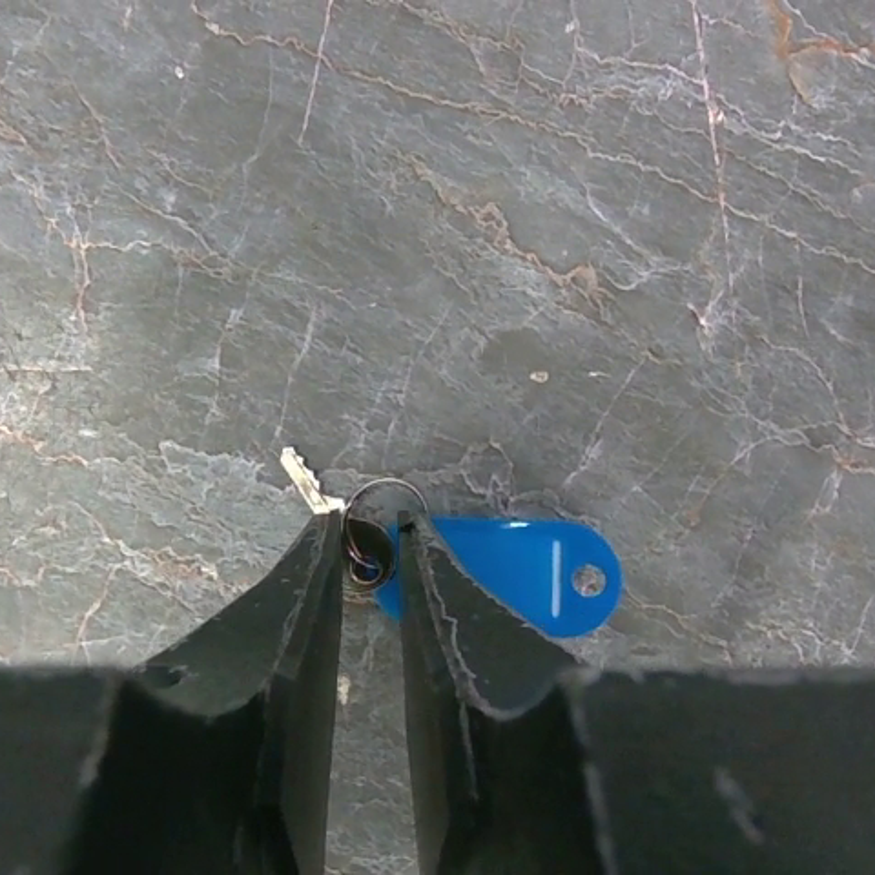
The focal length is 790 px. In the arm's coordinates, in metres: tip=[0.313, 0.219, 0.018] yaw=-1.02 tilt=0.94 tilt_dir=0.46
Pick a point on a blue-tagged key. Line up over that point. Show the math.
Blue-tagged key: at (544, 566)
Going straight down, the gripper lands at: (365, 526)
Gap right in the image ≈ 0.035 m
Gap up in the image ≈ -0.008 m
Image right, in the arm's axes = (cos(yaw), sin(yaw)) = (cos(-1.02), sin(-1.02)) = (0.523, -0.852)
Image up, in the arm's axes = (-sin(yaw), cos(yaw)) = (0.852, 0.523)
Move = gap right × image right + gap up × image up = 0.035 × (0.523, -0.852) + (-0.008) × (0.852, 0.523) = (0.011, -0.034) m
New position = tip + move = (0.313, 0.219) + (0.011, -0.034) = (0.324, 0.185) m
Distance to move = √(0.011² + (-0.034)²) = 0.036 m
Lined up before the move (within 0.02 m)? 0.036 ≥ 0.02, so no
